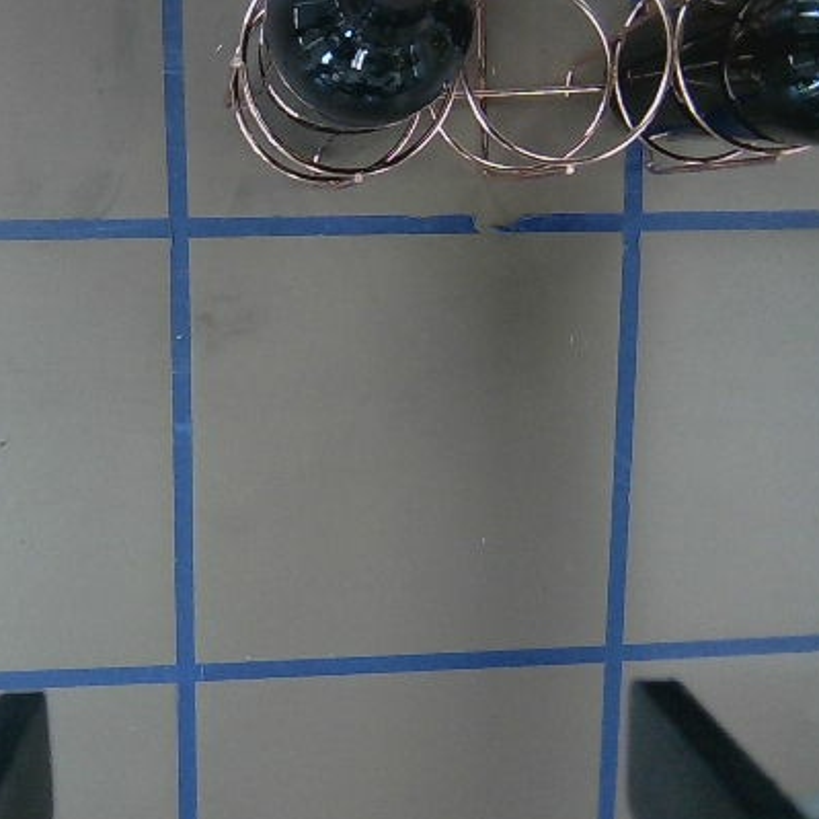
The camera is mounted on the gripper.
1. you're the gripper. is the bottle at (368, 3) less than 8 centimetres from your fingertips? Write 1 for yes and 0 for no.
0
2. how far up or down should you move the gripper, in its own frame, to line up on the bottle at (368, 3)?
15.2 centimetres up
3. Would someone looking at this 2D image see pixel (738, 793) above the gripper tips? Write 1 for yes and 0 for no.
0
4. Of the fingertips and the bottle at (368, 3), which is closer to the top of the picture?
the bottle at (368, 3)
